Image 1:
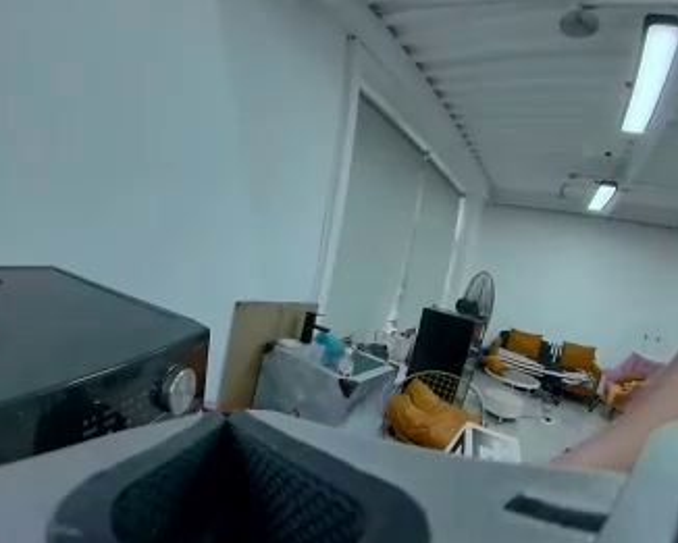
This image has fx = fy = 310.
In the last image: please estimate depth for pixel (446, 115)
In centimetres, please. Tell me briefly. Pixel (446, 115) is at a depth of 323cm.
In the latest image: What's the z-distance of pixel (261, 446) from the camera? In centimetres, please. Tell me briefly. The estimated depth of pixel (261, 446) from the camera is 9cm.
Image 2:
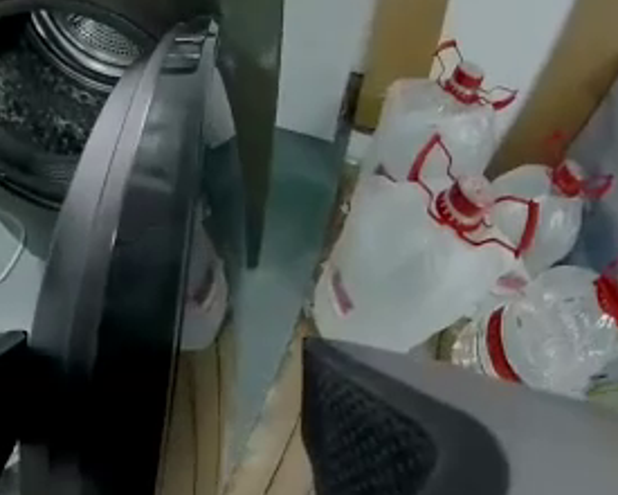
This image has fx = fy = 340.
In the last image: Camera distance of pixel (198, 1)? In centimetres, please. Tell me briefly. Pixel (198, 1) has a depth from the camera of 27cm.
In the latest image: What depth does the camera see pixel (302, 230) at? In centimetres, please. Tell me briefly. The camera depth at pixel (302, 230) is 95cm.
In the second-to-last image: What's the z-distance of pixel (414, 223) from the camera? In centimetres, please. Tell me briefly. Measured from the camera, pixel (414, 223) is 370cm away.
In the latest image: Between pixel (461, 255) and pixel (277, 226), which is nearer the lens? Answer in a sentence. Of pixel (277, 226) and pixel (461, 255), the lower depth value goes to pixel (461, 255).
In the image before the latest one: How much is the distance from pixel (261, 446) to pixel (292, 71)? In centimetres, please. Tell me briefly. Straight-line distance, pixel (261, 446) to pixel (292, 71): 181cm.
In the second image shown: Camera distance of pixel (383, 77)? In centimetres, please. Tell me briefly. In camera coordinates, pixel (383, 77) has a depth of 105cm.
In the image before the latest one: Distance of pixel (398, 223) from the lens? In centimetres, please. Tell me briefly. Pixel (398, 223) has a depth from the camera of 331cm.
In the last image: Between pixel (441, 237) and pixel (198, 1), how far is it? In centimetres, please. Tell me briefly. The Euclidean distance from pixel (198, 1) to pixel (441, 237) measures 44cm.
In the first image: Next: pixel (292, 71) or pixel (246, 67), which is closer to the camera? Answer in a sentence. Looking at pixel (292, 71) and pixel (246, 67), the camera sits closer to pixel (246, 67).
